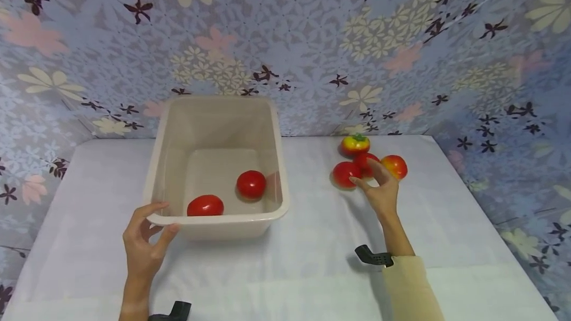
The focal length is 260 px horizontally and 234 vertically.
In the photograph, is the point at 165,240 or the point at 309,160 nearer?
the point at 165,240

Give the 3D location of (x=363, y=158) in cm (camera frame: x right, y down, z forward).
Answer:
(19.8, -0.5, 66.8)

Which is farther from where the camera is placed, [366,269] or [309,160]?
[309,160]

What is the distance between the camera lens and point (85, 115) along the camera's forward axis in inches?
22.53

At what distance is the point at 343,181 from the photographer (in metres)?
0.647

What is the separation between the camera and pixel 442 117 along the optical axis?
748 millimetres

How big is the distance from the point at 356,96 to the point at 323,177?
23.0cm

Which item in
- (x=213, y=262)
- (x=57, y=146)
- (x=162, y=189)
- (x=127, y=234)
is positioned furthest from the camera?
(x=57, y=146)

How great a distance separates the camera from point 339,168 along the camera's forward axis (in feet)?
2.158

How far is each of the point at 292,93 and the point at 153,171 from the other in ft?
1.099

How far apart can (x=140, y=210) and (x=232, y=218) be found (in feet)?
0.455

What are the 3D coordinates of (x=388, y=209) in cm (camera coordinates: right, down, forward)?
(19.9, 10.5, 50.9)

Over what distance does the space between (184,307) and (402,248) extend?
38.6 cm

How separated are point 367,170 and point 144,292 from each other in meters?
0.541

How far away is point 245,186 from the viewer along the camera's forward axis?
0.576 meters

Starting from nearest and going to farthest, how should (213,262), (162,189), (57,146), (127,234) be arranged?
1. (127,234)
2. (162,189)
3. (213,262)
4. (57,146)

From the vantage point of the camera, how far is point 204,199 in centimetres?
53.1

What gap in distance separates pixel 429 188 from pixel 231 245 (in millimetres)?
548

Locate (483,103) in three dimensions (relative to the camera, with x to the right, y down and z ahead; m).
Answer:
(0.477, -0.151, 0.659)

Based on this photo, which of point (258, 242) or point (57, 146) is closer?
point (258, 242)

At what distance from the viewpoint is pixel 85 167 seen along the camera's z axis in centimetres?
59.0

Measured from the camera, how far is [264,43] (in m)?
0.442

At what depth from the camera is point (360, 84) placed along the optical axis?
0.562 meters
